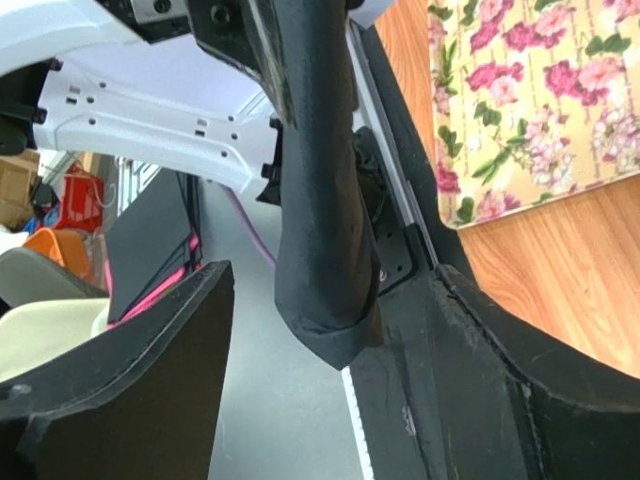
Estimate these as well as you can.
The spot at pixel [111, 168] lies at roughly 370.2 cm from the camera.
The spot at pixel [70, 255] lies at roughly 268.5 cm from the camera.
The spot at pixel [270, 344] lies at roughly 70.7 cm from the camera.
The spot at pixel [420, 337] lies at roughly 55.2 cm from the camera.
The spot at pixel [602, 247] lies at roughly 45.5 cm from the camera.
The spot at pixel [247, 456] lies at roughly 68.3 cm from the camera.
